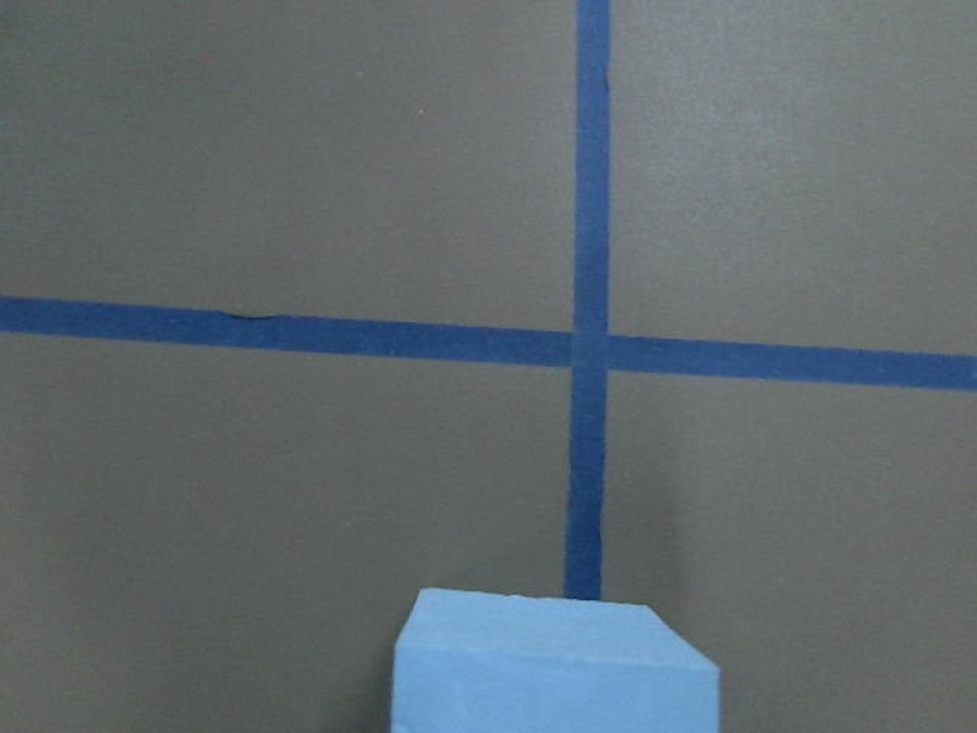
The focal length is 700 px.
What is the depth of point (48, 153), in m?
0.199
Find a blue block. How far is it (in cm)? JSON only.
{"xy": [486, 663], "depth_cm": 12.4}
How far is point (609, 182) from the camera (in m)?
0.202
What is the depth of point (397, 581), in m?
0.184
